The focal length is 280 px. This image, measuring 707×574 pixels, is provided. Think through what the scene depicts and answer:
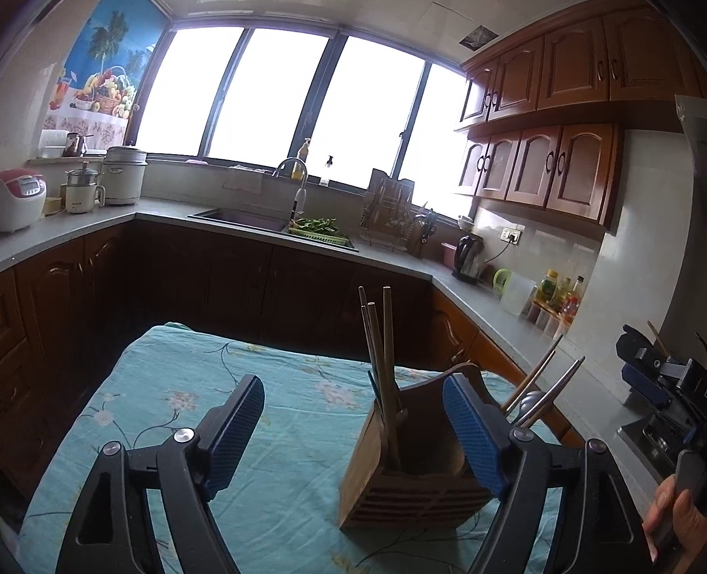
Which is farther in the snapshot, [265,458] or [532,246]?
[532,246]

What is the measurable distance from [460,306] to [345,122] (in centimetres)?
133.2

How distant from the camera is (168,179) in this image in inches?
61.09

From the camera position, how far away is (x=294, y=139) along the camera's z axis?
159.3 centimetres

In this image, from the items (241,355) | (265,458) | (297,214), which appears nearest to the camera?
(265,458)

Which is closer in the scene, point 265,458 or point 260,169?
point 265,458

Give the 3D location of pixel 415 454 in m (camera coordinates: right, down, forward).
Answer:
(0.057, 0.151, 0.221)

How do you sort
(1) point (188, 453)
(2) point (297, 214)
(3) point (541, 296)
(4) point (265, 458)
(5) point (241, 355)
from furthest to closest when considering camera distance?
(2) point (297, 214), (3) point (541, 296), (5) point (241, 355), (4) point (265, 458), (1) point (188, 453)

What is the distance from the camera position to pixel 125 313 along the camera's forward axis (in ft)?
3.86

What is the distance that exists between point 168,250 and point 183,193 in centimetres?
71.5

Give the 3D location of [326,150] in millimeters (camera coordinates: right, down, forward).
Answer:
(-171, -865, 1658)

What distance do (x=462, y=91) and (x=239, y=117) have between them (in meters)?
1.58

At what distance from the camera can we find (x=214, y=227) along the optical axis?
44.27 inches

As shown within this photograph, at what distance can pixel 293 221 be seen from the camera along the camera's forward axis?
149.2 cm

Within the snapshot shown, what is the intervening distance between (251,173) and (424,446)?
1785 millimetres

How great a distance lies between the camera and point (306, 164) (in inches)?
65.60

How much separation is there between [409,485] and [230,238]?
119.0 cm

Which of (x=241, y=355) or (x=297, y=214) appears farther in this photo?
(x=297, y=214)

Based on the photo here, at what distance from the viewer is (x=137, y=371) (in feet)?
1.04

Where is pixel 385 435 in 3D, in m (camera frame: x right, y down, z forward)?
(0.024, 0.108, 0.188)

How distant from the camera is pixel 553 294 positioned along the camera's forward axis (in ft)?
3.88

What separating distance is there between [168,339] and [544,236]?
5.758 feet

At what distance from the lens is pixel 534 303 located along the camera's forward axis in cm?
112.8
